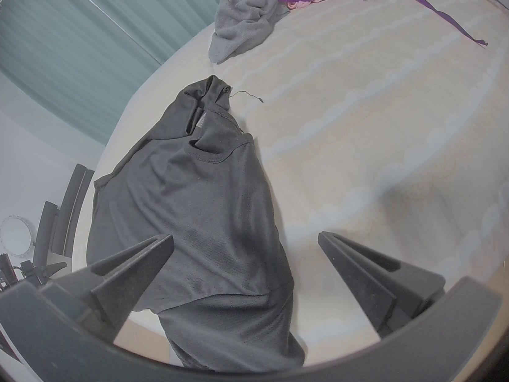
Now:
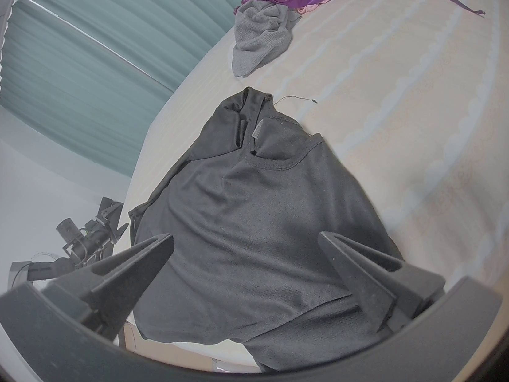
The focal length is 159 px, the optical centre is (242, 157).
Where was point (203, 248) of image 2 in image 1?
[143, 223]
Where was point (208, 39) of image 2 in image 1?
[204, 17]
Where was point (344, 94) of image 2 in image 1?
[291, 98]
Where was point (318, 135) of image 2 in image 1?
[248, 135]
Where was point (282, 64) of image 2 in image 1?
[251, 57]
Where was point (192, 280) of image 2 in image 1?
hidden
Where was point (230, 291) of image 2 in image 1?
hidden
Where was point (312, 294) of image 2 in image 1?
[210, 283]
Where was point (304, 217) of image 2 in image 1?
[217, 211]
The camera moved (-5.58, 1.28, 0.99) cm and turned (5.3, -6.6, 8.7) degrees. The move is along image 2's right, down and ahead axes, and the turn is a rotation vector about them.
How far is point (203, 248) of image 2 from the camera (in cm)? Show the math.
In image 1: (143, 223)
Lens distortion: too large to triangulate
Depth: about 21.1 cm
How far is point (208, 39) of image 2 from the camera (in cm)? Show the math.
In image 1: (204, 17)
Lens distortion: too large to triangulate
Depth: about 125.8 cm
